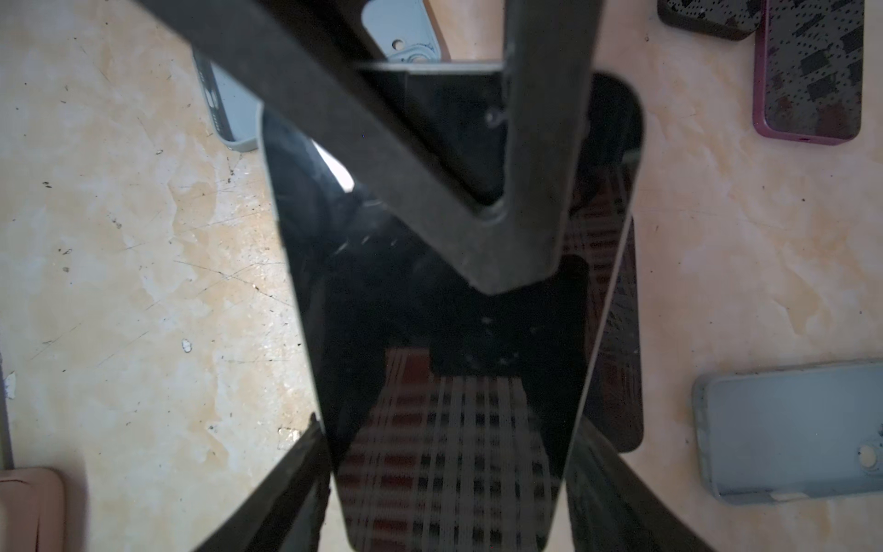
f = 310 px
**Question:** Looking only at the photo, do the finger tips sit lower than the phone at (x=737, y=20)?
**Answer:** Yes.

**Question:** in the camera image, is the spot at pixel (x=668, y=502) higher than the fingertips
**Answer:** No.

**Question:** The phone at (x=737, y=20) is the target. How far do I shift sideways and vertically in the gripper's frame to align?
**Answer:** Right: 20.5cm, then up: 13.6cm.

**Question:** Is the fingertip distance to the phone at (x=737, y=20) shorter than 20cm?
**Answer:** No.

